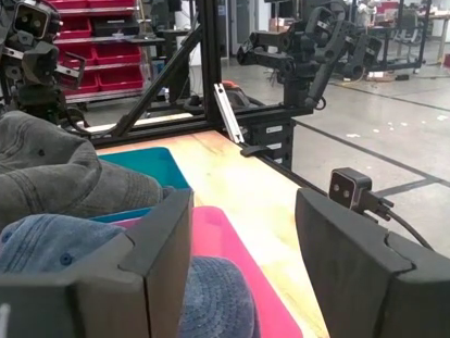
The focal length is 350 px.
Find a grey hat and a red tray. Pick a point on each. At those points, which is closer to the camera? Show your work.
Grey hat: at (40, 174), depth ≈ 34.3 cm
Red tray: at (117, 78), depth ≈ 375.7 cm
Comparison: 34.3 < 375.7
Closer: grey hat
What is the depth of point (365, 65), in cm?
72.8
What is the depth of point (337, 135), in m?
3.249
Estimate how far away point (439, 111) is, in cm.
385.1
